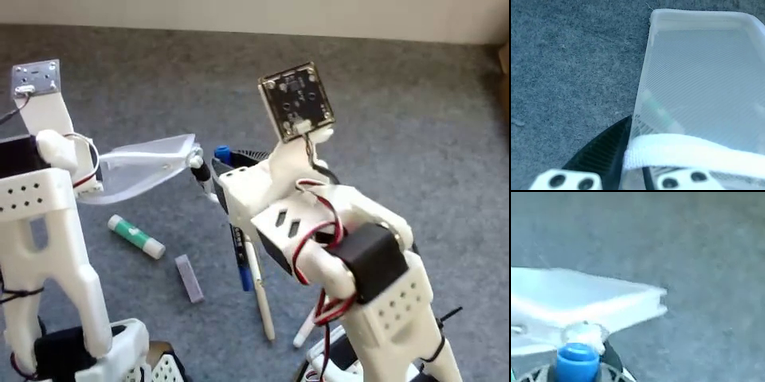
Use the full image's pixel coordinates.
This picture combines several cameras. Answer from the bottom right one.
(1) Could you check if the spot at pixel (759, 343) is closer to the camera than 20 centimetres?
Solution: no
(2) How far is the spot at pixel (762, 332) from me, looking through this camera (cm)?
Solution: The spot at pixel (762, 332) sits about 37.5 centimetres away.
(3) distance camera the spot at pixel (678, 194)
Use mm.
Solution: 472 millimetres.
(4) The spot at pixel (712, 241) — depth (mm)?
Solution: 432 millimetres.
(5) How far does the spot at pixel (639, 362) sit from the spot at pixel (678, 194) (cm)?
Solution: Estimated: 20.2 centimetres.
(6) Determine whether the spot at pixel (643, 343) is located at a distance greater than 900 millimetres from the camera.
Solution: no
